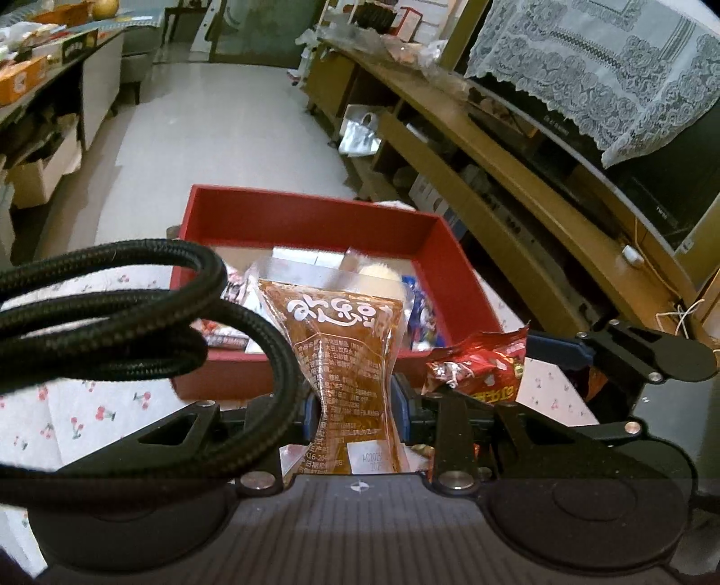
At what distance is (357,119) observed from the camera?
3.087 ft

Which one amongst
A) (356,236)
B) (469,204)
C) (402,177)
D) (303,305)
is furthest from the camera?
(402,177)

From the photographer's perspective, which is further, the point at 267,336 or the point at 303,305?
the point at 303,305

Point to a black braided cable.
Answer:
(135, 315)

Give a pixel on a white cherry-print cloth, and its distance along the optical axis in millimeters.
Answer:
[90,414], 181 millimeters

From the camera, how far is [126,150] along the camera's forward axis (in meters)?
0.816

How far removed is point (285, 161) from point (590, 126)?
2.956 ft

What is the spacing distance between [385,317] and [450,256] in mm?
230

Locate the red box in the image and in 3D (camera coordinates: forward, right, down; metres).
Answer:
(311, 221), at (0.341, -0.050, -0.086)

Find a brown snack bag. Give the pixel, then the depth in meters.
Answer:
(347, 356), 0.137 meters

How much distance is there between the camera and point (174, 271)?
0.213 metres

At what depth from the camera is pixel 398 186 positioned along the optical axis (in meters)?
0.859

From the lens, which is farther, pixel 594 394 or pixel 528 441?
pixel 594 394

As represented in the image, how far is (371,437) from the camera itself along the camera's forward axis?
129 millimetres

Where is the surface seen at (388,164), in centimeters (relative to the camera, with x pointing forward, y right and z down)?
(85.5, 7.9, -37.8)

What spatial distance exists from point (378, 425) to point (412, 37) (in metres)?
1.499

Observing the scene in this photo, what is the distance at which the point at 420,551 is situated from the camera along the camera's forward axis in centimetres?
4.0

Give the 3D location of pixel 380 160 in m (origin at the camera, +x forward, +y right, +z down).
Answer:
(0.850, 0.056, -0.385)

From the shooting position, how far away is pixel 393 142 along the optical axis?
73.6cm

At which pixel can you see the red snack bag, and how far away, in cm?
(482, 369), 16.8 cm

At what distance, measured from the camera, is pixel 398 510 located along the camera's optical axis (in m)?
0.050

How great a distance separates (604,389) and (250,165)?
107.2cm
